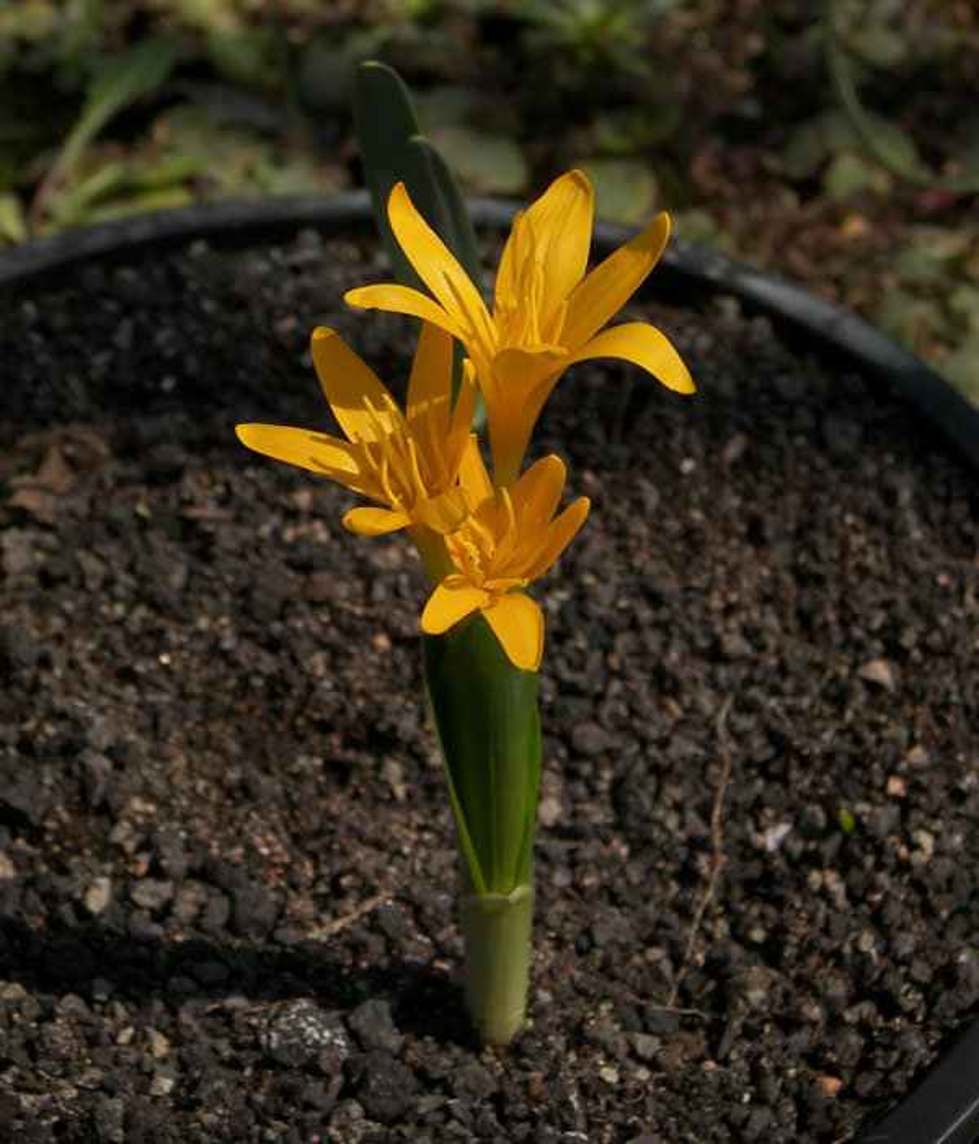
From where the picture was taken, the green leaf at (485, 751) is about 25.5 centimetres away.
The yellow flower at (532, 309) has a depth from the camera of 23.8 centimetres.
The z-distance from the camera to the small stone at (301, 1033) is 28.7 centimetres.
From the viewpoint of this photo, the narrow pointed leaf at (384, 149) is 27.9 centimetres away.
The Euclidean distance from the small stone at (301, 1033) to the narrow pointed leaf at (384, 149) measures 11.0 centimetres.
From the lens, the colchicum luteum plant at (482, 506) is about 24.1 centimetres away.
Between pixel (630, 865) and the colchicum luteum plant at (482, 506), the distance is 9.0 centimetres.
